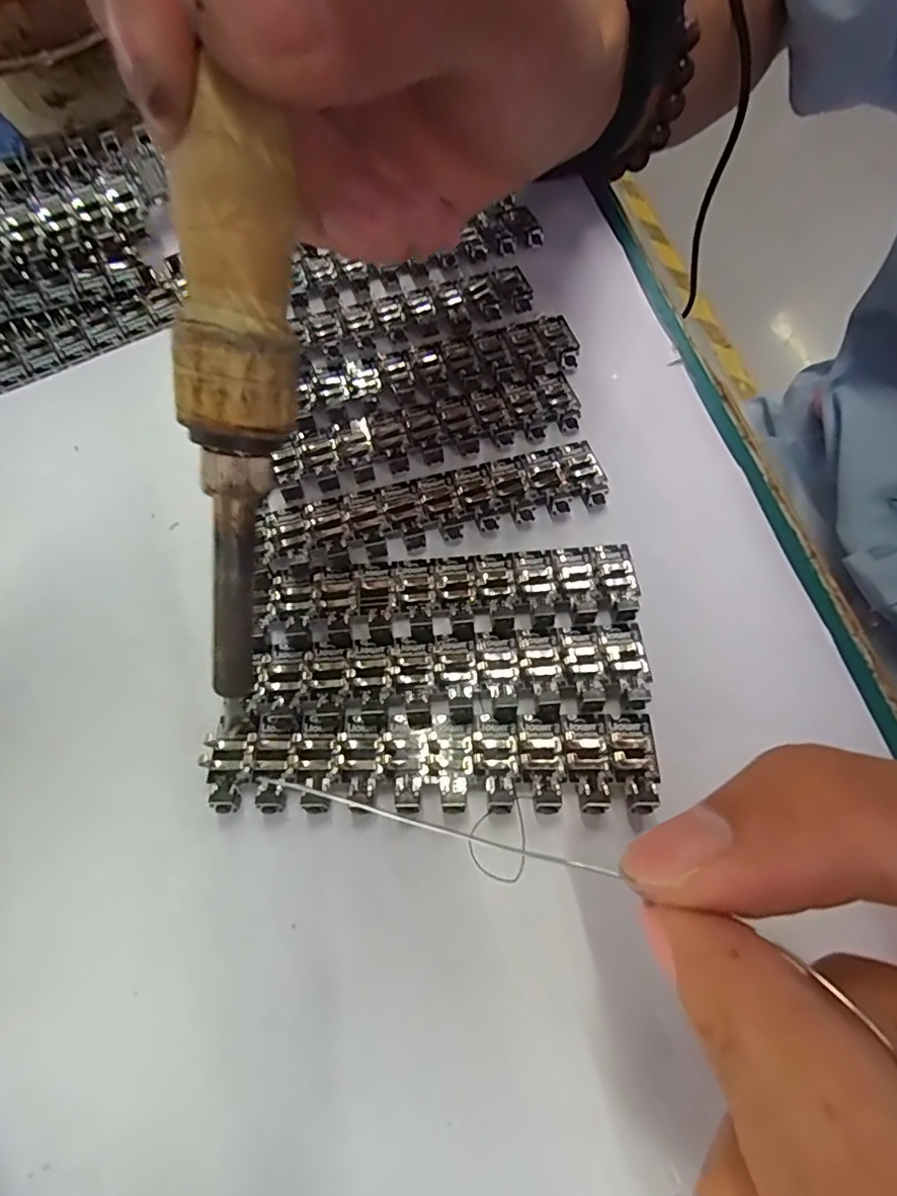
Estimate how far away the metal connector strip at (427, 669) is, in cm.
15.3
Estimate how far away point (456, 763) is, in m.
0.139
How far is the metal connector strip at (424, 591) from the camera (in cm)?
16.2
